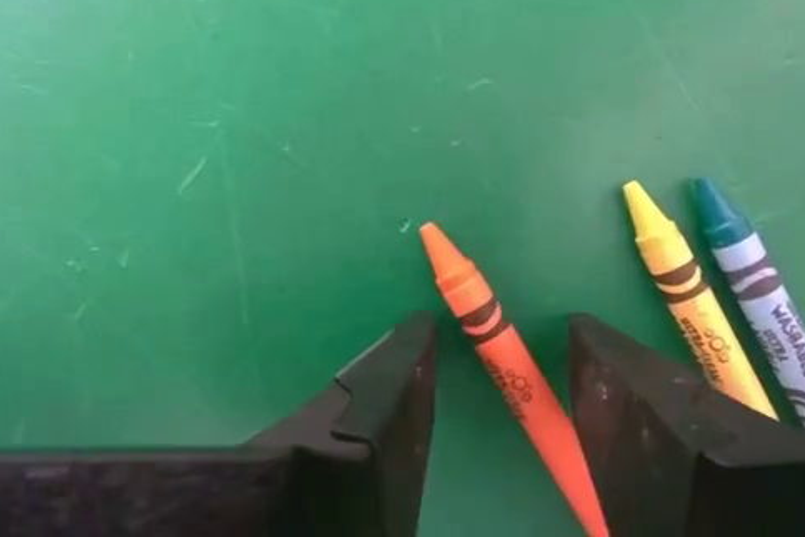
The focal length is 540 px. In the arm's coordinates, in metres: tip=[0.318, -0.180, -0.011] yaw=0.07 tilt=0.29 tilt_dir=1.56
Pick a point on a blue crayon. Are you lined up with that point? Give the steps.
Blue crayon: pixel (739, 250)
Where the gripper would land: (503, 336)
Gap right in the image ~ 0.042 m
Gap up in the image ~ 0.017 m
Image right, in the arm's axes = (cos(yaw), sin(yaw)) = (cos(0.07), sin(0.07)) = (0.998, 0.070)
Image up, in the arm's axes = (-sin(yaw), cos(yaw)) = (-0.070, 0.998)
Move = gap right * image right + gap up * image up = 0.042 * (0.998, 0.070) + 0.017 * (-0.070, 0.998) = (0.041, 0.020) m
New position = tip + move = (0.318, -0.180) + (0.041, 0.020) = (0.359, -0.160) m
Distance to move = sqrt(0.041**2 + 0.020**2) = 0.046 m
Lined up (within 0.02 m)? 0.046 >= 0.02, so no
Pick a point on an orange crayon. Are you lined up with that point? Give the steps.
Orange crayon: pixel (517, 376)
Where the gripper would land: (503, 336)
Gap right in the image ~ 0.002 m
Gap up in the image ~ -0.006 m
Image right, in the arm's axes = (cos(yaw), sin(yaw)) = (cos(0.07), sin(0.07)) = (0.998, 0.070)
Image up, in the arm's axes = (-sin(yaw), cos(yaw)) = (-0.070, 0.998)
Move = gap right * image right + gap up * image up = 0.002 * (0.998, 0.070) + (-0.006) * (-0.070, 0.998) = (0.002, -0.006) m
New position = tip + move = (0.318, -0.180) + (0.002, -0.006) = (0.320, -0.186) m
Distance to move = sqrt(0.002**2 + (-0.006)**2) = 0.006 m
Lined up (within 0.02 m)? 0.006 < 0.02, so yes
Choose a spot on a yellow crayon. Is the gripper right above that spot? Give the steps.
Yellow crayon: pixel (669, 259)
Where the gripper would land: (503, 336)
Gap right in the image ~ 0.029 m
Gap up in the image ~ 0.016 m
Image right, in the arm's axes = (cos(yaw), sin(yaw)) = (cos(0.07), sin(0.07)) = (0.998, 0.070)
Image up, in the arm's axes = (-sin(yaw), cos(yaw)) = (-0.070, 0.998)
Move = gap right * image right + gap up * image up = 0.029 * (0.998, 0.070) + 0.016 * (-0.070, 0.998) = (0.028, 0.018) m
New position = tip + move = (0.318, -0.180) + (0.028, 0.018) = (0.346, -0.162) m
Distance to move = sqrt(0.028**2 + 0.018**2) = 0.033 m
Lined up (within 0.02 m)? 0.033 >= 0.02, so no
